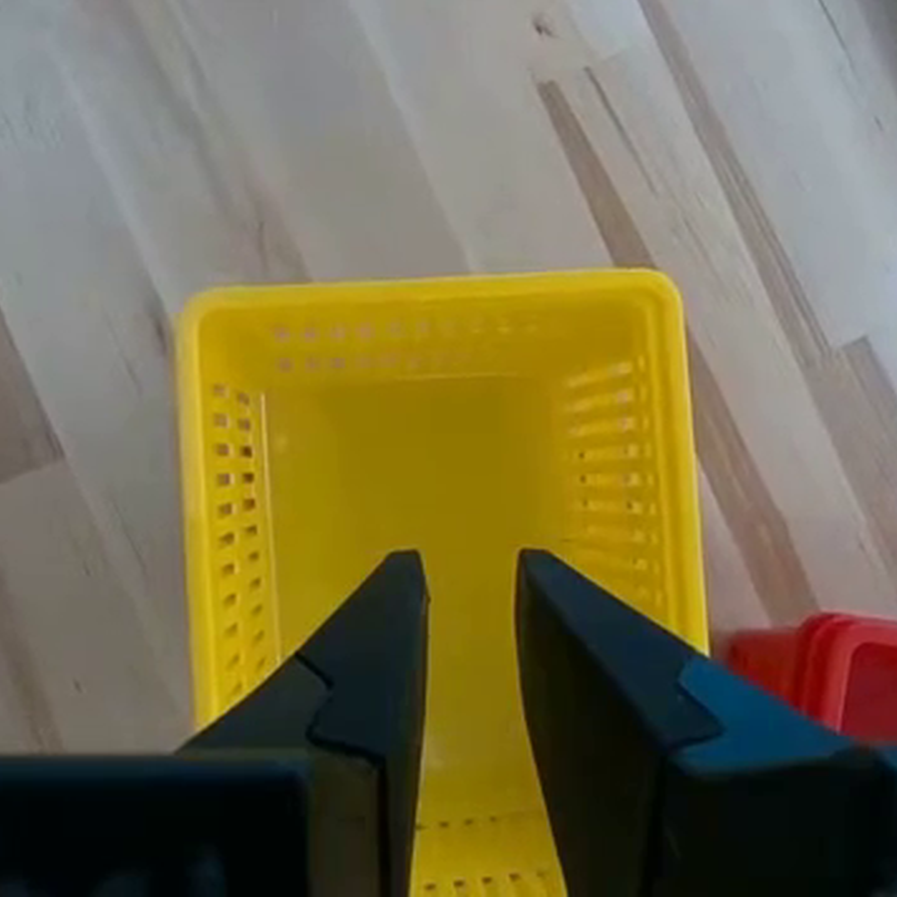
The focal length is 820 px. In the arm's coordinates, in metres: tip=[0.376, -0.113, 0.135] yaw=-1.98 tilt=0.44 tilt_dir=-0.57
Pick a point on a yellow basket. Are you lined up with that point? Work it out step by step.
Yellow basket: at (439, 417)
Going straight down, the gripper lands at: (400, 543)
Gap right in the image ≈ 0.012 m
Gap up in the image ≈ 0.039 m
Image right, in the arm's axes = (cos(yaw), sin(yaw)) = (cos(-1.98), sin(-1.98)) = (-0.398, -0.917)
Image up, in the arm's axes = (-sin(yaw), cos(yaw)) = (0.917, -0.398)
Move = gap right * image right + gap up * image up = 0.012 * (-0.398, -0.917) + 0.039 * (0.917, -0.398) = (0.031, -0.027) m
Target = tip + move = (0.376, -0.113) + (0.031, -0.027) = (0.407, -0.140) m
Distance to move = sqrt(0.031^2 + (-0.027)^2) = 0.041 m
Lined up (within 0.02 m)? 0.041 >= 0.02, so no
